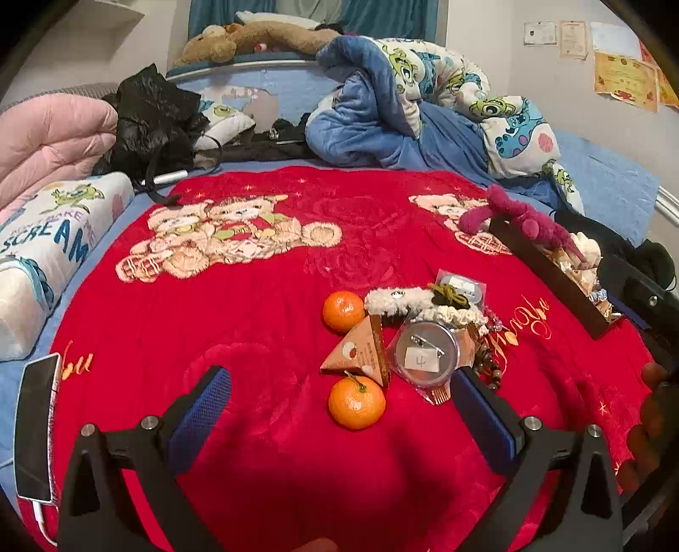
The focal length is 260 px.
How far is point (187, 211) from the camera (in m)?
0.436
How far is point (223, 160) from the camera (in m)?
0.830
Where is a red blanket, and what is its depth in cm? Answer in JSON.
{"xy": [229, 282], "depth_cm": 27.2}
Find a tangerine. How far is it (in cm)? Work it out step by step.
Location: (343, 307)
Endpoints: (327, 325), (357, 295)
Apparent span = sqrt((357 - 327)^2 + (325 - 295)^2) = 42 px
Actual span ≈ 3.8 cm
Depth = focal length * actual span / apparent span = 260 * 3.8 / 42 = 23.5 cm
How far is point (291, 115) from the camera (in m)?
1.063
